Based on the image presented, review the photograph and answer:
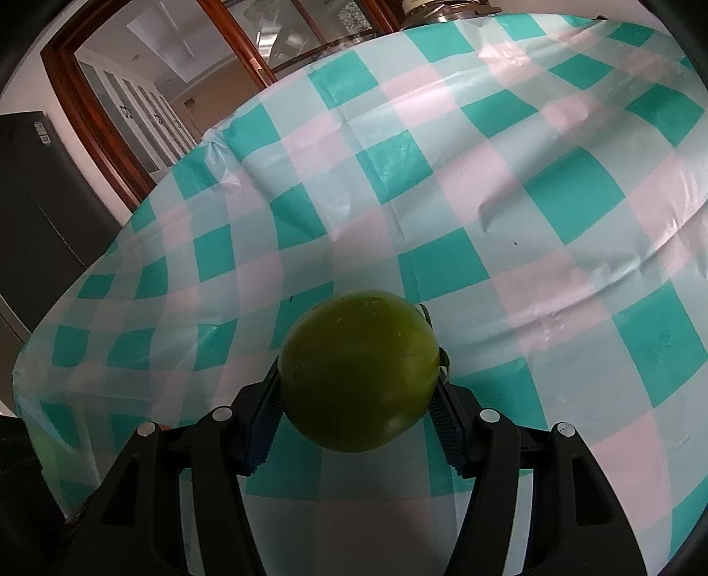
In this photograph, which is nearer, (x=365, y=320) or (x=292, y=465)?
(x=365, y=320)

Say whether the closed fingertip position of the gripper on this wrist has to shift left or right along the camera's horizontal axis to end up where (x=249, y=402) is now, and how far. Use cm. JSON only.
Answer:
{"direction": "left", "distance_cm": 3.8}

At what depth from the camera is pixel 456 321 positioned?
14.3cm

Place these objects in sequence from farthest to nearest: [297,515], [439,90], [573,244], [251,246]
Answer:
[251,246]
[439,90]
[573,244]
[297,515]

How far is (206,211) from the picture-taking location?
0.929ft

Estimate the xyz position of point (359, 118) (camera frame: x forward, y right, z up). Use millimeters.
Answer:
(219, 3, 164)

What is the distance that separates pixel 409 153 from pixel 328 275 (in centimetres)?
13.3

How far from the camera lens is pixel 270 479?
0.408ft

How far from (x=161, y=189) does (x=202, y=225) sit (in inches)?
3.31

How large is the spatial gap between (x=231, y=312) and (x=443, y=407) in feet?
0.807

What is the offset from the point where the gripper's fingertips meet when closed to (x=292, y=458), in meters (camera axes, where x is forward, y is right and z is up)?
(0.000, -0.036, -0.055)

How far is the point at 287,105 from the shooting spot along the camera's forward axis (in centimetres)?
22.5

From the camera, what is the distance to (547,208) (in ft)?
0.455

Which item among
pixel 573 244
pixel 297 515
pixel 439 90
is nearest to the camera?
pixel 297 515

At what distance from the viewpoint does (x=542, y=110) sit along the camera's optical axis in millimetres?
145

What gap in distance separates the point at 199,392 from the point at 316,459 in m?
0.149

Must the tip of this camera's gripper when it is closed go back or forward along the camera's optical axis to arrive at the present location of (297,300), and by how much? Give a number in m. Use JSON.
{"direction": "forward", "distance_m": 0.102}

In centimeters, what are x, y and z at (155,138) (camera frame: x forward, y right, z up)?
(135.6, -147.3, 114.1)

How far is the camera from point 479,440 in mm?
68

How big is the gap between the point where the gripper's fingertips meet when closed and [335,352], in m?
0.047

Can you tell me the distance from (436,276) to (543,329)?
0.079 m

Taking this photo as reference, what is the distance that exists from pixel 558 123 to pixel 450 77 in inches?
4.47

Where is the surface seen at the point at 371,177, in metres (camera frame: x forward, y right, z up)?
(0.233, 0.014, 0.105)

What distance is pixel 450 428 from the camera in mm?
77

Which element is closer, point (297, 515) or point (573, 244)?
point (297, 515)

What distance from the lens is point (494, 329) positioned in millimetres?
128

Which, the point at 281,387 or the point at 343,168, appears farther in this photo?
the point at 343,168
